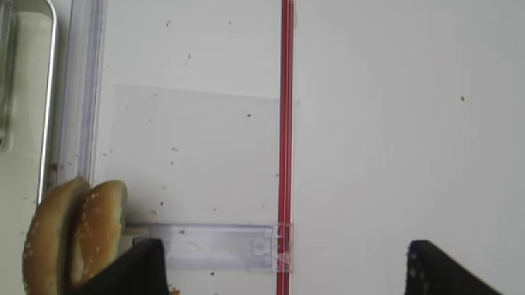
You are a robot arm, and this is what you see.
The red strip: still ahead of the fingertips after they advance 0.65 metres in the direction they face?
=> no
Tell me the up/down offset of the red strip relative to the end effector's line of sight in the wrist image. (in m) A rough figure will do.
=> It's 0.03 metres up.
